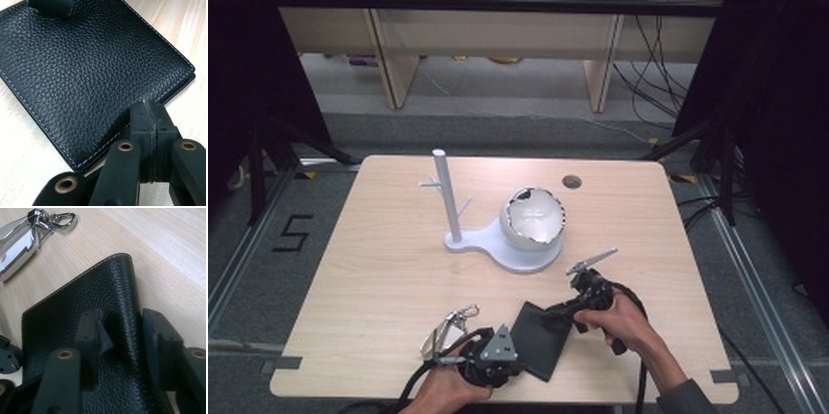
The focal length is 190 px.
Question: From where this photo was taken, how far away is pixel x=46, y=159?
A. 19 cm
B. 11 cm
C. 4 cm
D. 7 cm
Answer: B.

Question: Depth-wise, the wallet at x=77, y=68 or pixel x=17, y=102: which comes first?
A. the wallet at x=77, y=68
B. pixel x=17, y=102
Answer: A.

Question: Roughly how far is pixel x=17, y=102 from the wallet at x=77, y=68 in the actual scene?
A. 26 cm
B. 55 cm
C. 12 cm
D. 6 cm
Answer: D.

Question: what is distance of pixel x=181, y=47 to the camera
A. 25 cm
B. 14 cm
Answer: B.

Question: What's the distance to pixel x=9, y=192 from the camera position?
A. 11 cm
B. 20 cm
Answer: A.

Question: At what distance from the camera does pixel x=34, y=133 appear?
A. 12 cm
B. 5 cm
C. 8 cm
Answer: A.

